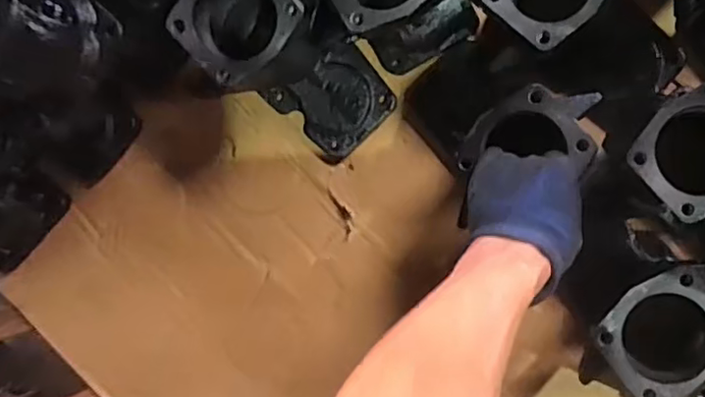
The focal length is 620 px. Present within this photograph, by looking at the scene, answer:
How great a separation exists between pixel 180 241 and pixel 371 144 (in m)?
0.234

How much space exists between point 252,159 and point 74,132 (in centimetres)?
18.8

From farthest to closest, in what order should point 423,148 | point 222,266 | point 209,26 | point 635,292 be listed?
1. point 222,266
2. point 423,148
3. point 209,26
4. point 635,292

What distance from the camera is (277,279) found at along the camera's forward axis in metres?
0.692

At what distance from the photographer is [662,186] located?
456 mm

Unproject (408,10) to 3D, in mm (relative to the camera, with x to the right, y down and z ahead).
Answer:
(50, -162, 530)

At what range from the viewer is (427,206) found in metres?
0.645

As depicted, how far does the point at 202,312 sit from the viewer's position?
71.2 cm

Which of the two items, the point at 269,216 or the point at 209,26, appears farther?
the point at 269,216

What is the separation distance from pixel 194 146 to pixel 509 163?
0.372 metres

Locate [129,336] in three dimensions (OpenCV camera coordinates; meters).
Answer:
(-0.233, 0.149, 0.749)

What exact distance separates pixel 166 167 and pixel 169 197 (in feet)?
0.105

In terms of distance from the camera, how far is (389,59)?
65.4cm

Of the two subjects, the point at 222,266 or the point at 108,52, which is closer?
the point at 108,52

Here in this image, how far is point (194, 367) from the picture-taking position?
714mm

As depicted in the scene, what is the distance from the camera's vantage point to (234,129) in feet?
2.298

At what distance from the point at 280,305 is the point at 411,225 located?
164 millimetres

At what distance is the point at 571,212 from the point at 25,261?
23.88 inches

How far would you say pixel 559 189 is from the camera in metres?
0.438

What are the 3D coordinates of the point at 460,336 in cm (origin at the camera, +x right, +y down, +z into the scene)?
(5.9, 7.4, 32.9)

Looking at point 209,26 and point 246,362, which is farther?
point 246,362

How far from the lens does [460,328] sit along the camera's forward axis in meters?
0.333

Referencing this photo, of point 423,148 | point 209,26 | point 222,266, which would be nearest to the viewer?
point 209,26
